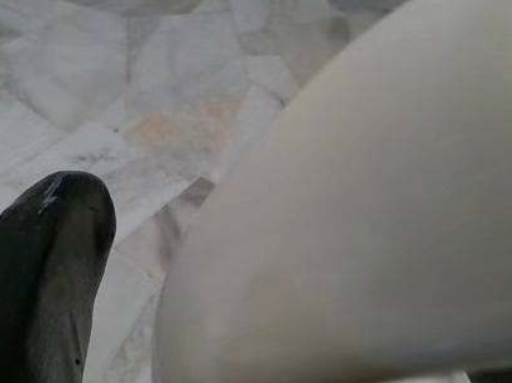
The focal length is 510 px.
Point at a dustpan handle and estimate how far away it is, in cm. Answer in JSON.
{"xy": [402, 219], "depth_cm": 5.1}
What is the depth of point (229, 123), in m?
1.138
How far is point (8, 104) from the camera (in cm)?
117.5
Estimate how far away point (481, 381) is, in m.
0.076
